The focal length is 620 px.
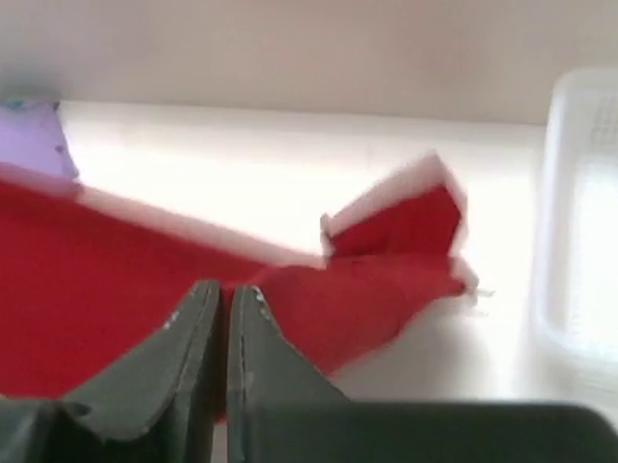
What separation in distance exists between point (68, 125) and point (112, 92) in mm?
97

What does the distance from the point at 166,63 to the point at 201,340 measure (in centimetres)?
81.5

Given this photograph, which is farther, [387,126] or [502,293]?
[387,126]

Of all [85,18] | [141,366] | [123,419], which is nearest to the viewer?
[123,419]

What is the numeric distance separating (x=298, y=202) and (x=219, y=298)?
660 millimetres

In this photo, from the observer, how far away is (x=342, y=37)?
30.00 inches

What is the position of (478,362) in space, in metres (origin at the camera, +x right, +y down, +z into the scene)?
(0.169, 0.132, 0.638)

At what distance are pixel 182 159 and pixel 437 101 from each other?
356 mm

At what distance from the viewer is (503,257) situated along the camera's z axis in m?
0.70

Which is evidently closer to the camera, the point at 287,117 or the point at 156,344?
the point at 156,344

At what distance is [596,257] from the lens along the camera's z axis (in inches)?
26.73

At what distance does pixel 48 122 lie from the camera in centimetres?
93.8

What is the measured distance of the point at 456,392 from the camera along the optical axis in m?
0.62

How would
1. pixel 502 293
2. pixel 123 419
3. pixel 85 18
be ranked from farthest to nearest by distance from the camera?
pixel 85 18 → pixel 502 293 → pixel 123 419

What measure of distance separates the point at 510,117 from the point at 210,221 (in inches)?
15.95

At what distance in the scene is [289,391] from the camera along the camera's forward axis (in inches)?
3.28

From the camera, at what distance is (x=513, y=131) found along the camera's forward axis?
0.80m

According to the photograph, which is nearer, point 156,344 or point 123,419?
point 123,419

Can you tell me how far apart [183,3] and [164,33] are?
0.06m

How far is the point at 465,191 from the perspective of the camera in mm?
760

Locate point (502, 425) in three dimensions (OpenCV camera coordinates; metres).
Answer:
(0.011, 0.011, 0.035)

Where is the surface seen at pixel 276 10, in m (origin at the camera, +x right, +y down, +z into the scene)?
(-0.040, -0.269, 0.748)

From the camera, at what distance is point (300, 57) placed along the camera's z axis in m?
0.80
